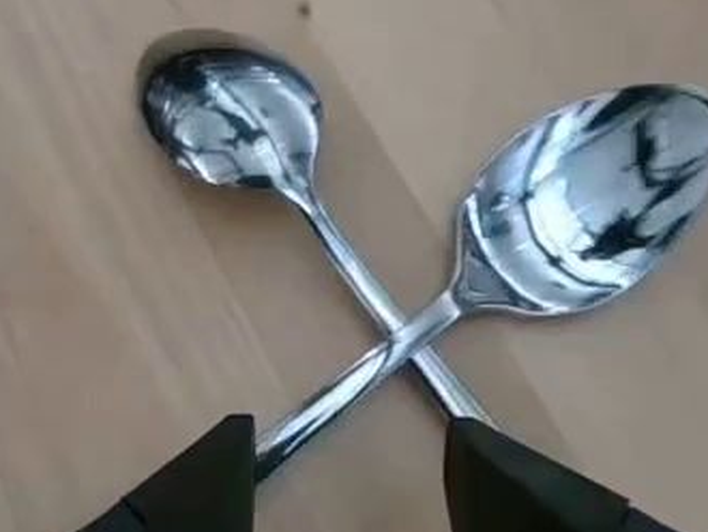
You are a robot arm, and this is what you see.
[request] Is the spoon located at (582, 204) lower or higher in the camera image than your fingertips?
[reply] higher
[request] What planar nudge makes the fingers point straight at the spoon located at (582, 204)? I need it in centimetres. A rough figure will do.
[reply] 5 to the right / 3 up
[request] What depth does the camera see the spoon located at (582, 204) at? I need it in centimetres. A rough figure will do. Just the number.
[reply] 15
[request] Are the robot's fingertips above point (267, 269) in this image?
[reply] no
